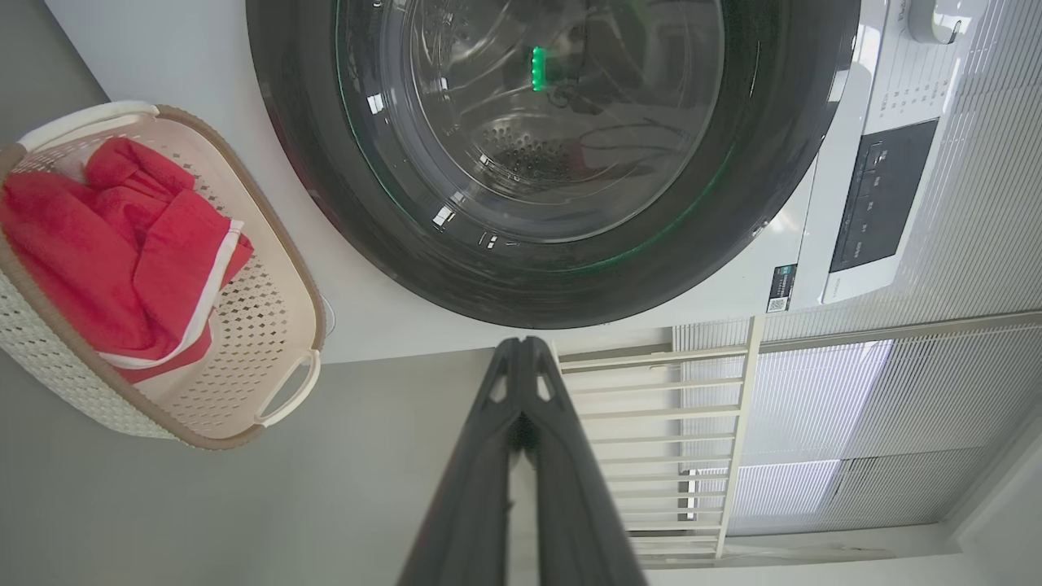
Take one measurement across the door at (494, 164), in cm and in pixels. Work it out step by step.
Physical size: about 46.4 cm
Edge pixels: (295, 164), (809, 164)
Size in the image = 809 - 295 = 514 px
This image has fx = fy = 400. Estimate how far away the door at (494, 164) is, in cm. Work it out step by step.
Distance = focal length * physical size / size in the image = 400 * 46.4 / 514 = 36.1 cm
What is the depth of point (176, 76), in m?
0.36
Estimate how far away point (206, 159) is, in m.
0.40
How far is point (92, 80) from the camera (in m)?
0.37
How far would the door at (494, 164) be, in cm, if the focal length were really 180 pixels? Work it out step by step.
Distance = focal length * physical size / size in the image = 180 * 46.4 / 514 = 16.2 cm
